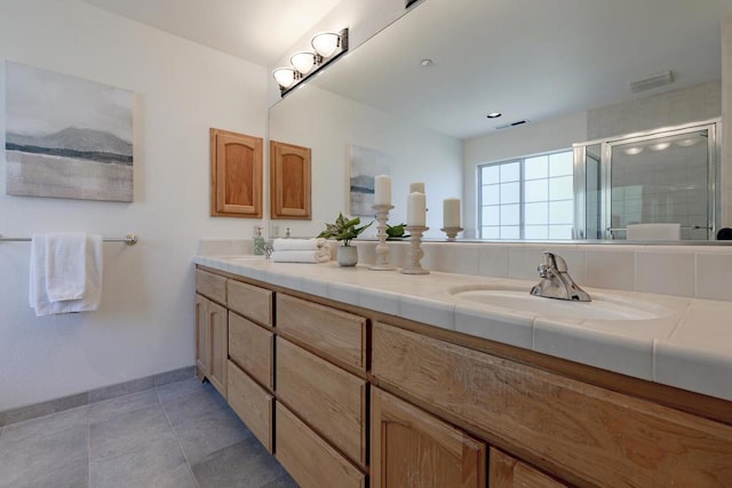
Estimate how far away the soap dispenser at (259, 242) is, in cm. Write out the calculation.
Opposite edges: (258, 226), (258, 255)
Real size ≈ 20.5 cm
Size in the image = 255 − 226 = 29 px
Focal length ≈ 330 px
Distance from the camera = focal length × real size / size in the image = 330 × 20.5 / 29 = 233.3 cm
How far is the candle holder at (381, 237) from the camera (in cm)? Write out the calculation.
Opposite edges: (381, 204), (380, 270)
Real size ≈ 27.3 cm
Size in the image = √((381 − 380)² + (270 − 204)²) = 66 px
Distance from the camera = focal length × real size / size in the image = 330 × 27.3 / 66 = 136.5 cm
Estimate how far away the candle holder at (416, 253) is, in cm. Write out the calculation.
Opposite edges: (414, 226), (415, 275)
Real size ≈ 17.8 cm
Size in the image = √((415 − 414)² + (275 − 226)²) = 49 px
Distance from the camera = focal length × real size / size in the image = 330 × 17.8 / 49 = 119.9 cm
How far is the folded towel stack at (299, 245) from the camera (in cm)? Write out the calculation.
Opposite edges: (272, 245), (326, 245)
Real size ≈ 27.4 cm
Size in the image = 326 − 272 = 54 px
Distance from the camera = focal length × real size / size in the image = 330 × 27.4 / 54 = 167.4 cm
